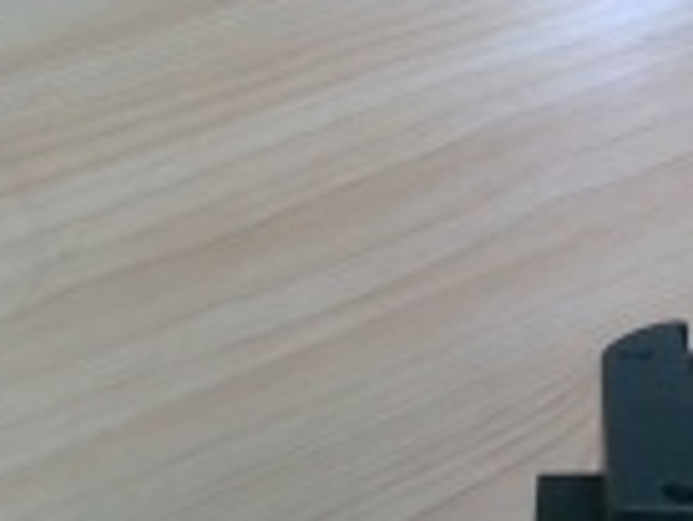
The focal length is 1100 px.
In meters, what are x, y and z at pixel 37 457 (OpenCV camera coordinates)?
(-0.056, 0.038, 0.221)

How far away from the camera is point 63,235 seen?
254 millimetres

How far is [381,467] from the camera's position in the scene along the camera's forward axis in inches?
8.31

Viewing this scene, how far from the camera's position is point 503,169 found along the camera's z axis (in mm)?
255

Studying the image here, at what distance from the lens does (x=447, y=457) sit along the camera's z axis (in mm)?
211

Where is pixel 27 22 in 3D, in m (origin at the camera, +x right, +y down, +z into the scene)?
(-0.075, -0.057, 0.297)

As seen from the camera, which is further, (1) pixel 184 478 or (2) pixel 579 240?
(2) pixel 579 240

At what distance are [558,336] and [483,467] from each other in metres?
0.035

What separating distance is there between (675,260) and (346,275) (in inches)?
2.83

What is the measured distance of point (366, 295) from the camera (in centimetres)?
23.7

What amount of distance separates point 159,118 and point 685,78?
0.127m

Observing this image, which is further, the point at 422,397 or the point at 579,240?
the point at 579,240

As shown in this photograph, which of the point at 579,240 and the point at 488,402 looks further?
the point at 579,240

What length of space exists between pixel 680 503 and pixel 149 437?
15.6 centimetres

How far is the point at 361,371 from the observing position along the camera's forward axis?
22.5 cm

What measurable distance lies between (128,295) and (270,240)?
0.031 metres

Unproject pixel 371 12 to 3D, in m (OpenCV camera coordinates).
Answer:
(0.008, -0.063, 0.292)

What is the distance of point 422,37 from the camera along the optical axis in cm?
28.5

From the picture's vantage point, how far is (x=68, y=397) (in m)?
0.228

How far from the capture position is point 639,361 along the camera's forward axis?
115 mm

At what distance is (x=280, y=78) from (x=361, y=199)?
44 millimetres
